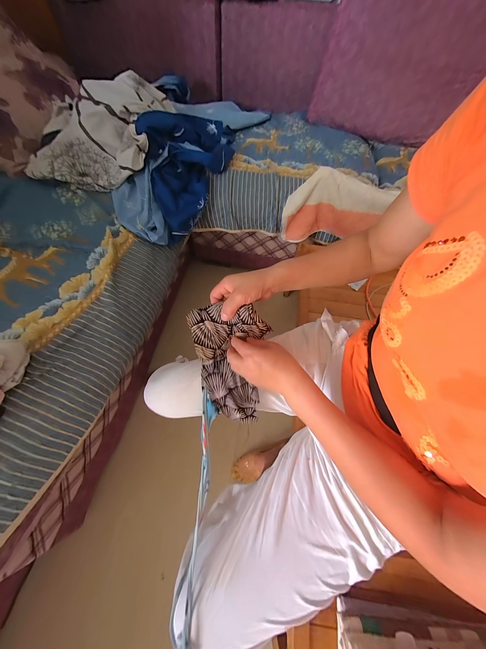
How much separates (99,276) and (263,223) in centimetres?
53.7

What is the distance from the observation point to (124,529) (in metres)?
1.11

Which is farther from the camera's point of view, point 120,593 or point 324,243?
point 120,593

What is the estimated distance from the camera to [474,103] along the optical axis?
16.0cm

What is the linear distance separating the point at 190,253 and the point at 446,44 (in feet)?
3.88

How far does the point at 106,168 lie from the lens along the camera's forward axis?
0.68 m

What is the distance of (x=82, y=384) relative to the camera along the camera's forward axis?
1.471ft

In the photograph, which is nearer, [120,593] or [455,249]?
[455,249]

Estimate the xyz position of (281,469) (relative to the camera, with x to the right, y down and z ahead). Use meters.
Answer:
(0.066, 0.250, 0.360)

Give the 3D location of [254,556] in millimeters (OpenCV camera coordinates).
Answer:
(16, 321, 289)

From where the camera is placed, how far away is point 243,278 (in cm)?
33.1

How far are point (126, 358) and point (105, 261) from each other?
0.26 m

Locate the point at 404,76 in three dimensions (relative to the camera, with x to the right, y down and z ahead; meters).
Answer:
(0.603, -0.927, 0.780)

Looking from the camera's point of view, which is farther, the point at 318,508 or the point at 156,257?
the point at 156,257

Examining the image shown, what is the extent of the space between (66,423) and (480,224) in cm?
64.8

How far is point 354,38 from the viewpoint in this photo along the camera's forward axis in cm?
75.7

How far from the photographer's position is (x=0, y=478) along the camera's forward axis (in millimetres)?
343

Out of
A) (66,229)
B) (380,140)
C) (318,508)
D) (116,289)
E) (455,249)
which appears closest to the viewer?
(455,249)

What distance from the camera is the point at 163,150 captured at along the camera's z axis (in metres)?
0.69

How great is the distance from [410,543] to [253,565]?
0.666 feet

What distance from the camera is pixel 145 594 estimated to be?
1.05 meters

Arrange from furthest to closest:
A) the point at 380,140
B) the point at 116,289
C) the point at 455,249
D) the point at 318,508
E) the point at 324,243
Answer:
the point at 380,140 → the point at 324,243 → the point at 116,289 → the point at 318,508 → the point at 455,249

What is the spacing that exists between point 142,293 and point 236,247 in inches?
18.54
